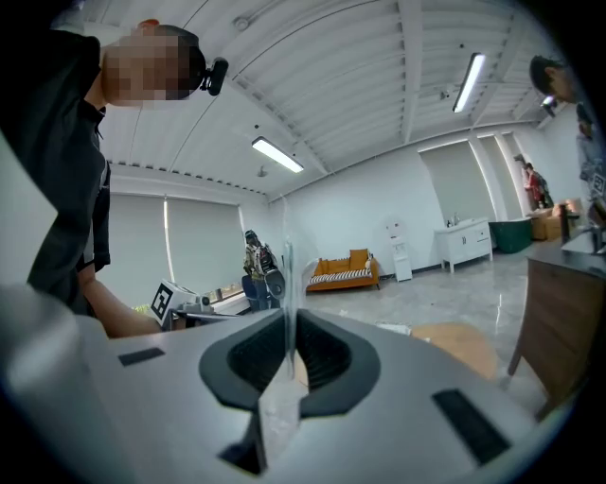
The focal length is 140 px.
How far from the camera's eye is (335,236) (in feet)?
11.328

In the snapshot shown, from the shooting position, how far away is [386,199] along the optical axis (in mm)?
2814

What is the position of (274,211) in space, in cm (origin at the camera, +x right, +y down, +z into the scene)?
(-69.7, -90.4, 428.0)

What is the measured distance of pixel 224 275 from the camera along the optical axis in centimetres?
290.4

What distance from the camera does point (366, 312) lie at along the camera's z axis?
184.5cm

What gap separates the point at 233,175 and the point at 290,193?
5.646ft

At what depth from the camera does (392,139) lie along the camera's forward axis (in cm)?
244.6

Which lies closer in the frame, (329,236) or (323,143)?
(323,143)

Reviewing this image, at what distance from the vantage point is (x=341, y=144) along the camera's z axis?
2.529m

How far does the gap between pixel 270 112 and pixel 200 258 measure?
9.133 feet

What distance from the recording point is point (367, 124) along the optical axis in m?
2.010

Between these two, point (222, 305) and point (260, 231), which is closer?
point (222, 305)

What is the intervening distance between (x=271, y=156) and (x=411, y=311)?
2958 mm

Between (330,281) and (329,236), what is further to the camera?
(329,236)

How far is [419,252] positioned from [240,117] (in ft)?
13.170

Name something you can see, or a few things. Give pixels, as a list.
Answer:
- box (288,274)

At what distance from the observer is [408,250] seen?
2.623 metres

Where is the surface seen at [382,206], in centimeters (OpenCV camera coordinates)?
(190.3, -76.9, 287.6)
